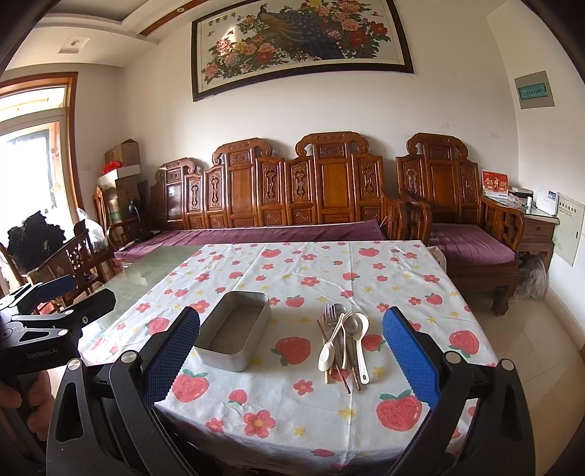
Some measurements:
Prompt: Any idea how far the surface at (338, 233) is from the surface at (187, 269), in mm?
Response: 875 mm.

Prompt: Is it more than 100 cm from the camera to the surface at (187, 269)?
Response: No.

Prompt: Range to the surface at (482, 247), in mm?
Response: 877 mm.

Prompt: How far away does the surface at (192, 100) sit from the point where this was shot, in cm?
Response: 155 cm.

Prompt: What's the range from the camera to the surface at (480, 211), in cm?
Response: 119 cm.

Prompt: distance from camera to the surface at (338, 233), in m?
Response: 1.33 m.

